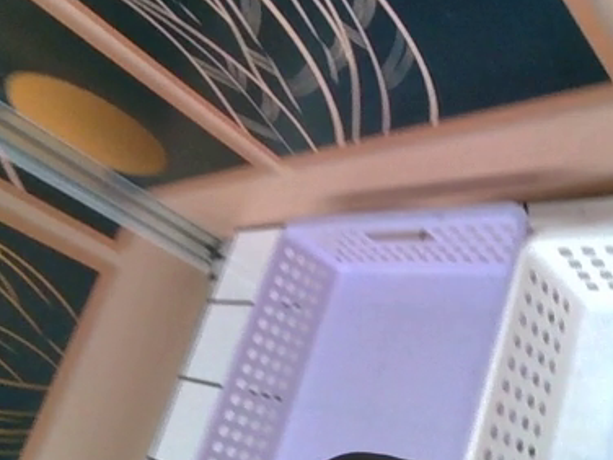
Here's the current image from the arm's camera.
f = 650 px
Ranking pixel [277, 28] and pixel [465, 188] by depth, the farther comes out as pixel [465, 188].
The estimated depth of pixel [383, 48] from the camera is 437 millimetres.
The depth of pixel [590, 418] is 416 millimetres.
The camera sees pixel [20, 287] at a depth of 730 millimetres.
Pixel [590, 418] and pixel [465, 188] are 222 millimetres apart.
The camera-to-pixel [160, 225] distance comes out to 841 millimetres.
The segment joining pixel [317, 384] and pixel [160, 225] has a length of 347 millimetres.
